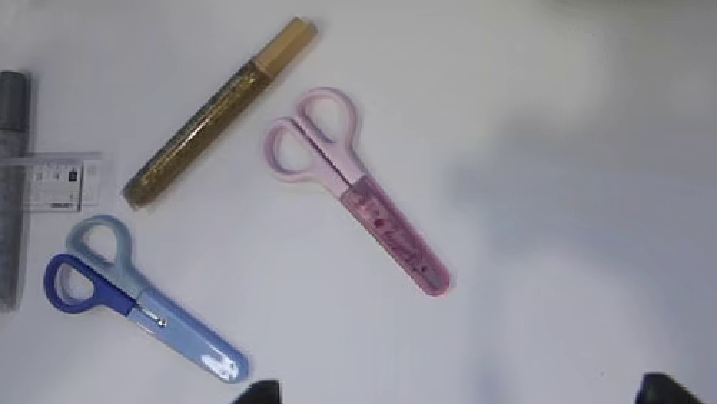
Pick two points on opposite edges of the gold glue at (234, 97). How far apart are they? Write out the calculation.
Physical size ≈ 13.1 cm
Edge pixels: (130, 202), (310, 22)
Apparent size = √((310 - 130)² + (202 - 22)²) = 255 px
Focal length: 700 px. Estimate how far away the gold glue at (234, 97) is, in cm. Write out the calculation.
Distance = focal length × physical size / apparent size = 700 × 13.1 / 255 = 36.0 cm
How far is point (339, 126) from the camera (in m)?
0.355
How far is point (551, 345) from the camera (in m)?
0.324
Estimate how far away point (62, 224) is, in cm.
38.2
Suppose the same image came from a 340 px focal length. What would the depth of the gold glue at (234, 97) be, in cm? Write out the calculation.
Distance = focal length × physical size / apparent size = 340 × 13.1 / 255 = 17.5 cm
